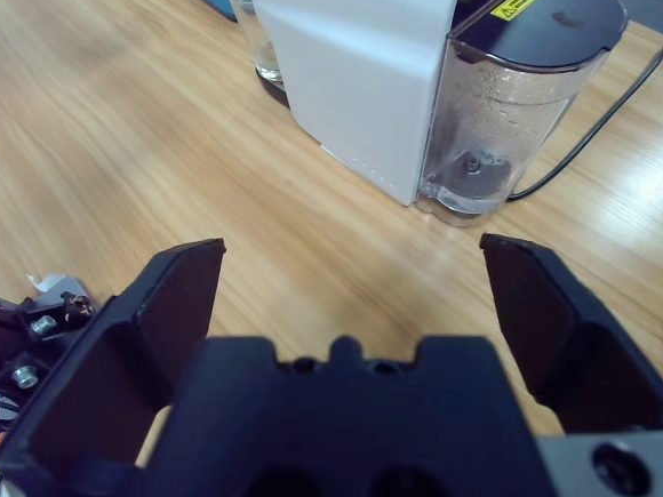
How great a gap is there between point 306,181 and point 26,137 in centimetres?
37.6

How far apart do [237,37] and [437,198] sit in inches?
15.14

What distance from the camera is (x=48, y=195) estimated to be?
390 mm

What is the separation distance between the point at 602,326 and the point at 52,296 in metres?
0.410

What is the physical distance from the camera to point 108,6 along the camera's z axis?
56.3 centimetres

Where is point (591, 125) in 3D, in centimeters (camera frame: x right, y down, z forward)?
(27.9, -13.3, 35.5)

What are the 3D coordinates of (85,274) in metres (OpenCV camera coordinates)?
(-0.241, 0.026, 0.339)

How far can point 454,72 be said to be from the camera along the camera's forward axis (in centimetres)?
19.5

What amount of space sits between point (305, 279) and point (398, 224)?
4.07 inches

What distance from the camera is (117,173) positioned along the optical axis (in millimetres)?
394

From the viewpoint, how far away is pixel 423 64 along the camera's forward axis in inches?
8.00

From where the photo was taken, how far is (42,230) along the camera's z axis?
1.212ft

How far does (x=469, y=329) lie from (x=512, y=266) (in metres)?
0.197

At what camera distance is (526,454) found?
40 mm

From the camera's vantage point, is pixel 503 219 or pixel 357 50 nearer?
pixel 357 50

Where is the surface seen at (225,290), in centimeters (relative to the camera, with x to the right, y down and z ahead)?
(-9.7, 3.9, 31.5)

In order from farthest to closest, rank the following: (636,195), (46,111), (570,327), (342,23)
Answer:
(46,111), (636,195), (342,23), (570,327)

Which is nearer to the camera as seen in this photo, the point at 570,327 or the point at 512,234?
the point at 570,327

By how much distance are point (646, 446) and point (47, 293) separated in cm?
42.4

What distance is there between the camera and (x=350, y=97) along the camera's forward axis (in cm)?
27.7

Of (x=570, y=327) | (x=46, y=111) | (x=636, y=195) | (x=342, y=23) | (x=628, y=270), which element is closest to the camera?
(x=570, y=327)

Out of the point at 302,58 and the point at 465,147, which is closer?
the point at 465,147

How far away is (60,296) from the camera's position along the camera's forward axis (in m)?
0.323
